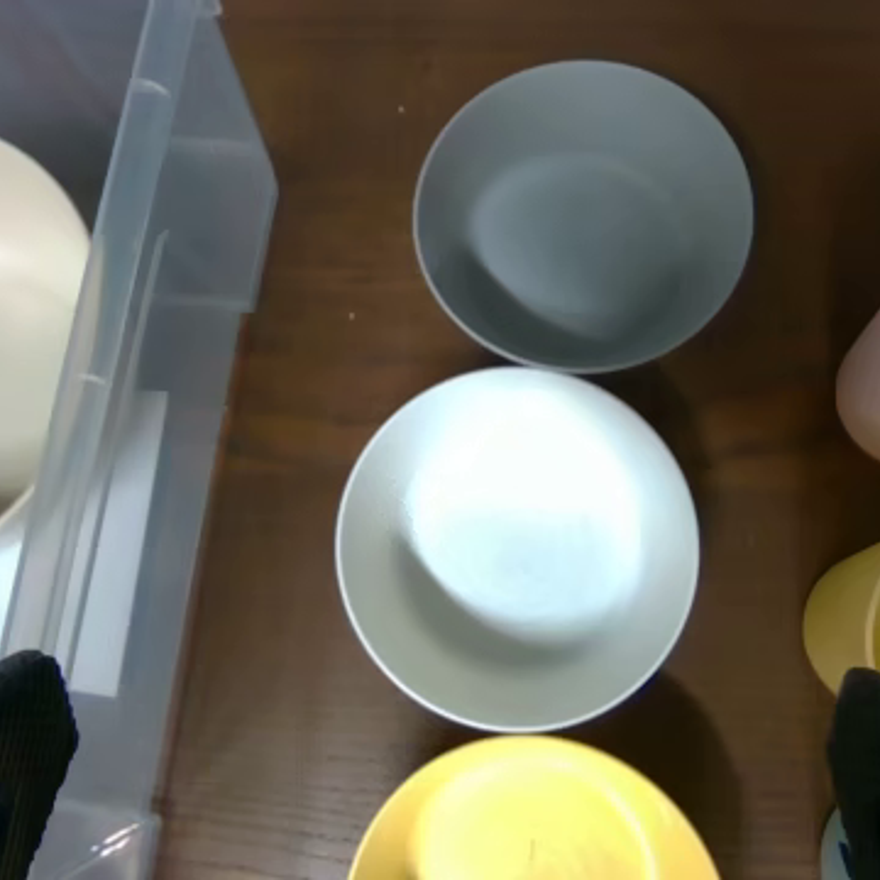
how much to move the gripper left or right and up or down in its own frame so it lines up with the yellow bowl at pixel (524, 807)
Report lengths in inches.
It's 1.2 in right and 6.7 in down in the gripper's frame.
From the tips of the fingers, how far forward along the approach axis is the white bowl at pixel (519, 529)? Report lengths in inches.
7.5 in forward.
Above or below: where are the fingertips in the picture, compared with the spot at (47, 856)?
In the picture, the fingertips are above the spot at (47, 856).
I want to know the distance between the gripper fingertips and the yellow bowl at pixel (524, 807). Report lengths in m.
0.219 m.
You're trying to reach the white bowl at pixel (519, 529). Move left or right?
I'd say right.
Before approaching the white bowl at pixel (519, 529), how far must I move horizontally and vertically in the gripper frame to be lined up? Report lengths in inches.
Aligning the claw with the white bowl at pixel (519, 529) in the end effector's frame takes 1.2 in right and 3.4 in down.
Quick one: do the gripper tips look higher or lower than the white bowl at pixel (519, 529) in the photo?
In the photo, the gripper tips appear lower than the white bowl at pixel (519, 529).
